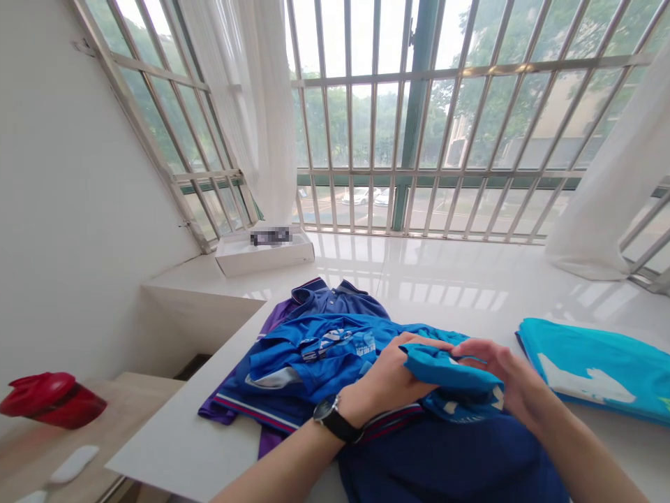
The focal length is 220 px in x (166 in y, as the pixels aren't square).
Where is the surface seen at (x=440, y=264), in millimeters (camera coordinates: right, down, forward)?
(631, 105, 1224)

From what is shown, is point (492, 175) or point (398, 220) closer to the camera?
point (492, 175)

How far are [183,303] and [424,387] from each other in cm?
123.5

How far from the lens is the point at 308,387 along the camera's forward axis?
337 millimetres

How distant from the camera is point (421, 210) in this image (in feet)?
3.452

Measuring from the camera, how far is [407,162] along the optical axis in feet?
3.166

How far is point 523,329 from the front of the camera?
400 mm

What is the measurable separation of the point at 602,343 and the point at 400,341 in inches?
14.99

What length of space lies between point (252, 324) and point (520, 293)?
1366mm

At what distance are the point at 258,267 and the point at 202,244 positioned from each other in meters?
0.392

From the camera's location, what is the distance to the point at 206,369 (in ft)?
1.446

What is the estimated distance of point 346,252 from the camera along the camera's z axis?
53.50 inches

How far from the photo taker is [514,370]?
23.1 cm

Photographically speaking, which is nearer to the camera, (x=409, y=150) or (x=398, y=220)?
(x=409, y=150)

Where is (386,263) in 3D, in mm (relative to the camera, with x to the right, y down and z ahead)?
(333, 104, 1348)

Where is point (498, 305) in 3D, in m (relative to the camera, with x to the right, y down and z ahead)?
(0.991, 0.433, 1.208)

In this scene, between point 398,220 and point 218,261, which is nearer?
point 218,261

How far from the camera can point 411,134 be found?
89.8 centimetres

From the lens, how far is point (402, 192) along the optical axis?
3.458 ft

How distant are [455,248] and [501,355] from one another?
3.324 ft

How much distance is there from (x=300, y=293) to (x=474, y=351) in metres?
0.397
